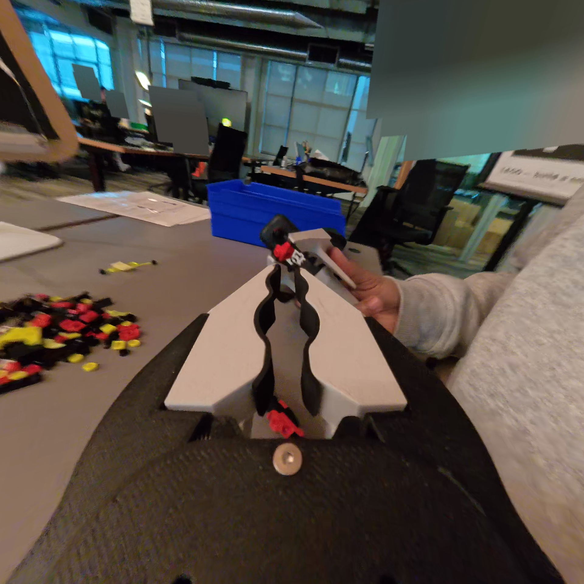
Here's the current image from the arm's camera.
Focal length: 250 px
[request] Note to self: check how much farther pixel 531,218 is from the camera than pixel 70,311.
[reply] 145.2cm.
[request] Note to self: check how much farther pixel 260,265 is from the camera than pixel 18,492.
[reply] 31.6cm.
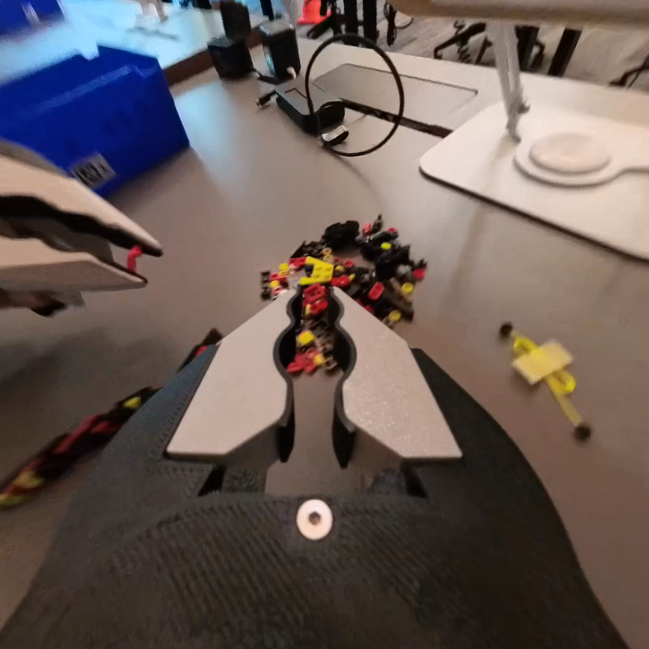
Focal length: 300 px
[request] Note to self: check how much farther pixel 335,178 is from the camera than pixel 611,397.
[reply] 14.9cm.
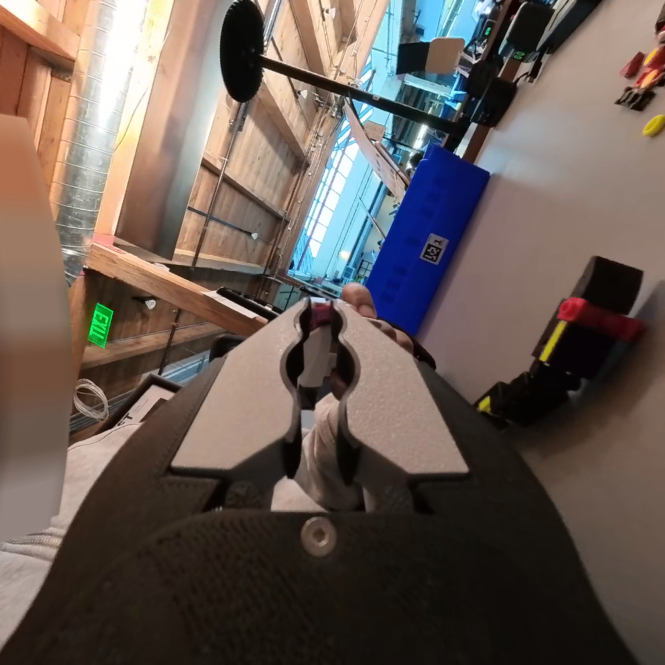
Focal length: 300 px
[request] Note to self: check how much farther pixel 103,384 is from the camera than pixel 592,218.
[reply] 338.3cm.
